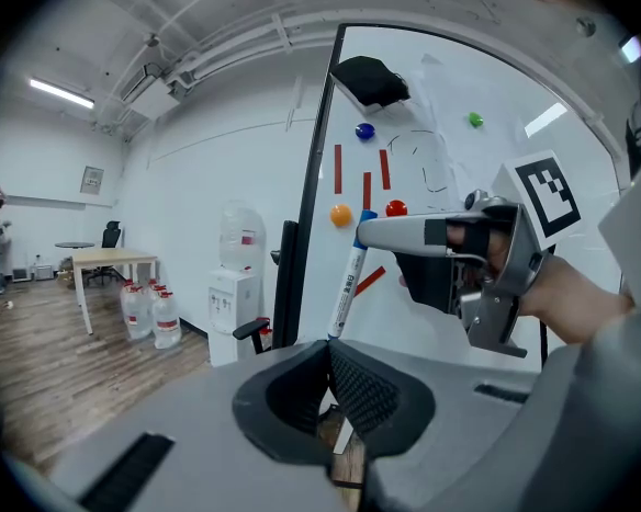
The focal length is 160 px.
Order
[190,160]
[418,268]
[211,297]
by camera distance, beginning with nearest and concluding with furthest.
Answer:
1. [418,268]
2. [211,297]
3. [190,160]

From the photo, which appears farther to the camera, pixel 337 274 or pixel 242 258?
pixel 242 258

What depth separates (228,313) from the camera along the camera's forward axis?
40.52 inches

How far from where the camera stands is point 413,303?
0.695ft

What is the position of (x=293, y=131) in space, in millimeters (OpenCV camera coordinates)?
(-227, -1039, 1184)

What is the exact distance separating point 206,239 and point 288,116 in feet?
4.387

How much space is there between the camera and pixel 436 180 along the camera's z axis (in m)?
0.200

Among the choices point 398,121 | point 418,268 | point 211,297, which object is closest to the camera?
point 418,268

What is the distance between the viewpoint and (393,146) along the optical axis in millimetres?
210

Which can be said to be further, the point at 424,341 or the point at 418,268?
the point at 424,341

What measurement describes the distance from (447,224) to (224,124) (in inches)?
86.42

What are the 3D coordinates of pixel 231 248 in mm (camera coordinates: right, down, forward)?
(-628, -56, 1087)

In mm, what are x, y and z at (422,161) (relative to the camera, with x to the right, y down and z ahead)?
(149, -140, 202)

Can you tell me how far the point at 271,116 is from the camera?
48.73 inches

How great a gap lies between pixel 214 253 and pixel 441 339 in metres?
1.647

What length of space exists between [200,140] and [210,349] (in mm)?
2172

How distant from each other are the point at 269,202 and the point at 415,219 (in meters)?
1.273

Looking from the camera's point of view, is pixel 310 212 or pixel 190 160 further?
pixel 190 160

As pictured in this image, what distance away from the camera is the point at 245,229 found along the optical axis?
111.6 centimetres

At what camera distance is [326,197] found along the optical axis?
0.234 meters

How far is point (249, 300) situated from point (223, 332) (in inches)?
12.27

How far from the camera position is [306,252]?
0.241 m

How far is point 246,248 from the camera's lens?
113.4 centimetres
